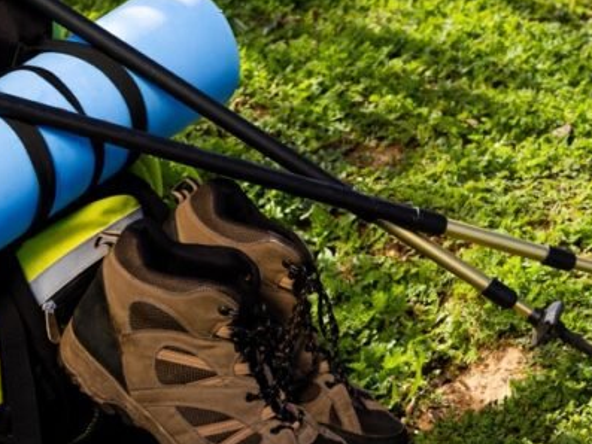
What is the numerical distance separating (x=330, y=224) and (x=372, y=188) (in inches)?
8.4

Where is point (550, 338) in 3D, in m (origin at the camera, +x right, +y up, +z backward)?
(0.71, -0.33, -4.51)

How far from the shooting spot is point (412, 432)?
172 inches

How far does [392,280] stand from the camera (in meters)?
4.92

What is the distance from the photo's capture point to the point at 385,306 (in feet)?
15.7

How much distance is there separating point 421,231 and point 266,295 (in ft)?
1.40

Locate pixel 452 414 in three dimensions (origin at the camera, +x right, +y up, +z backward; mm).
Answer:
(423, -522, -4405)

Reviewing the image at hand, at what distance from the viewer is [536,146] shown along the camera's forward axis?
5.36m

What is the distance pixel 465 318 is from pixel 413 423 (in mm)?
428

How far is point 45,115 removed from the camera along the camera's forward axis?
3.92 m

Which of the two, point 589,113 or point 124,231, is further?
point 589,113

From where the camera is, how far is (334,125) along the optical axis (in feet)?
18.3

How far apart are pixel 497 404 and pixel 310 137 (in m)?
1.48

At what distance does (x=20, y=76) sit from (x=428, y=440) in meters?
1.41

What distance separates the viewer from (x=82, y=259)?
413 cm

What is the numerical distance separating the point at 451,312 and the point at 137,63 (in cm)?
123

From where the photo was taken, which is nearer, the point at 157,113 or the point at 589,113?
the point at 157,113

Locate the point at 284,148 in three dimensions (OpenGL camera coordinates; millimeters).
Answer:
(-30, 191, -4237)

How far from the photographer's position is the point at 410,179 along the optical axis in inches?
208

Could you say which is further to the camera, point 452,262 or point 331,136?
point 331,136

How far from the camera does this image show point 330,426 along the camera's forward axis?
4.16 metres
